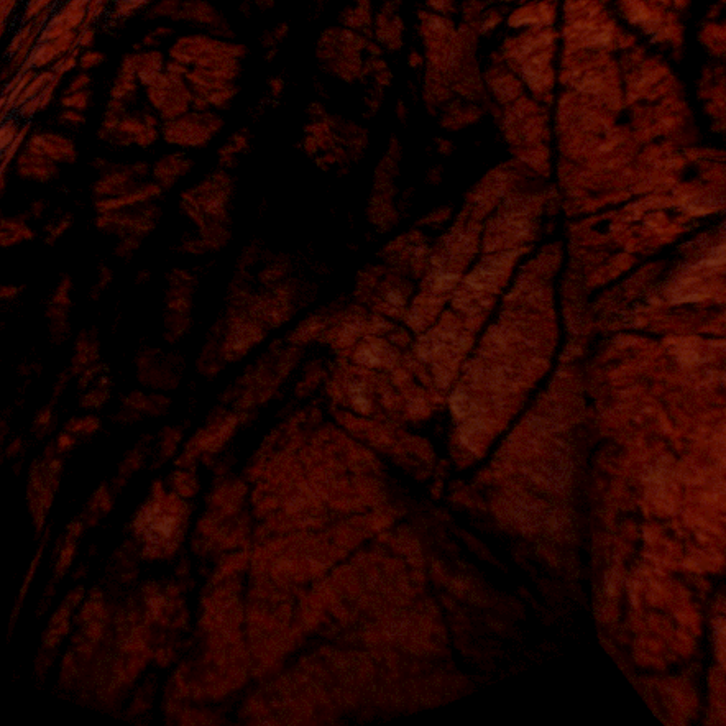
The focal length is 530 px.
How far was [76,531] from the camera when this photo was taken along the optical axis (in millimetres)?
3941

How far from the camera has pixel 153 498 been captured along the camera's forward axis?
4086 millimetres

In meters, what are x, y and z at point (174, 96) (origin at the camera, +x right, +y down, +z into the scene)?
(-1.97, -2.80, 5.11)

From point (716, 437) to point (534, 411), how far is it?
4.18ft

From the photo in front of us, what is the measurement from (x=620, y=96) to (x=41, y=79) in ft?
20.1

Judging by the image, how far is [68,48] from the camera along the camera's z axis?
5.45m

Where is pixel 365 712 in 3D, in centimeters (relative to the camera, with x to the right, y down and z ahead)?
(-1, 211, 342)

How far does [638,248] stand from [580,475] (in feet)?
6.78

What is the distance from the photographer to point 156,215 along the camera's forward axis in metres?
4.69

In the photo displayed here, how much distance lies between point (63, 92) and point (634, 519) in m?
6.12

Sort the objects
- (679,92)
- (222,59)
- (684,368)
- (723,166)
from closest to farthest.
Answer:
1. (684,368)
2. (723,166)
3. (679,92)
4. (222,59)

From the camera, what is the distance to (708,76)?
16.0 ft

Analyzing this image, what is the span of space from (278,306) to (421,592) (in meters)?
2.80

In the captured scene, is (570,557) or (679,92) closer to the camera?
(570,557)

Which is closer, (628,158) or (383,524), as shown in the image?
(383,524)

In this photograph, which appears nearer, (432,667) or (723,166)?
(432,667)

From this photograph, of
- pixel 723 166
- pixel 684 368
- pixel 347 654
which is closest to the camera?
pixel 347 654

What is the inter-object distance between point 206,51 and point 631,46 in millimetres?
4314

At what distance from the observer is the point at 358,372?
15.8ft

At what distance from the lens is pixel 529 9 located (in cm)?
586

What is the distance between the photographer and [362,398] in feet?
15.5

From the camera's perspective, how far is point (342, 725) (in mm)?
3362

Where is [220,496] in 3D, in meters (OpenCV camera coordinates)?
(-1.13, 1.04, 4.14)
